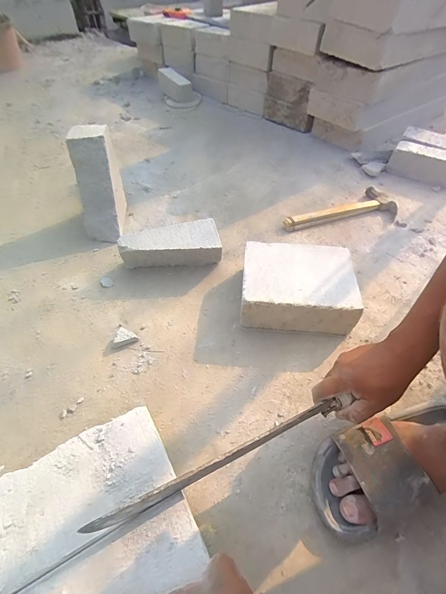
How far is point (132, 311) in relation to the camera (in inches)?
22.80

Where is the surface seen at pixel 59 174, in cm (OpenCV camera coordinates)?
(-53.4, -40.1, 97.4)

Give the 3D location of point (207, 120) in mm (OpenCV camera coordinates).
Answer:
(-65, -742, 1254)

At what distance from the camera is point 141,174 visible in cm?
93.5

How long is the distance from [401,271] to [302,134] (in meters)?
0.747

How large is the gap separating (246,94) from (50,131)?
819 millimetres

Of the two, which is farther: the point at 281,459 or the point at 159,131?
the point at 159,131

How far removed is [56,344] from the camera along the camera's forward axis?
53.8cm

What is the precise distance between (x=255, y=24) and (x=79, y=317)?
117.1cm

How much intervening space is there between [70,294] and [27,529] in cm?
40.9

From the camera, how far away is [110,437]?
0.354 metres

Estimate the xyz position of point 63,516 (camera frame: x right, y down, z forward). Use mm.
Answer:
(-163, 225, 306)

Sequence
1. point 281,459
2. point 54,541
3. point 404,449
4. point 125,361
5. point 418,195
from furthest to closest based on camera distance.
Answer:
point 418,195
point 125,361
point 281,459
point 404,449
point 54,541

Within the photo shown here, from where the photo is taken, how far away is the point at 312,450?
0.417 meters

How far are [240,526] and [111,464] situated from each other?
0.176m

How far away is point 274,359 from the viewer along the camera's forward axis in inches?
20.01

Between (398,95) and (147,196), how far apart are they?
2.959ft

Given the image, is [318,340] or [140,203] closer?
[318,340]

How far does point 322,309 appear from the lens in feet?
1.605

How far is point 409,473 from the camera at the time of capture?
1.125 ft

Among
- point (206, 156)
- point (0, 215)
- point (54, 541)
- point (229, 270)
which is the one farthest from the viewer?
point (206, 156)

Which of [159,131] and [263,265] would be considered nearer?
[263,265]

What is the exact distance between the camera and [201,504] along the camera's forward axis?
1.236ft
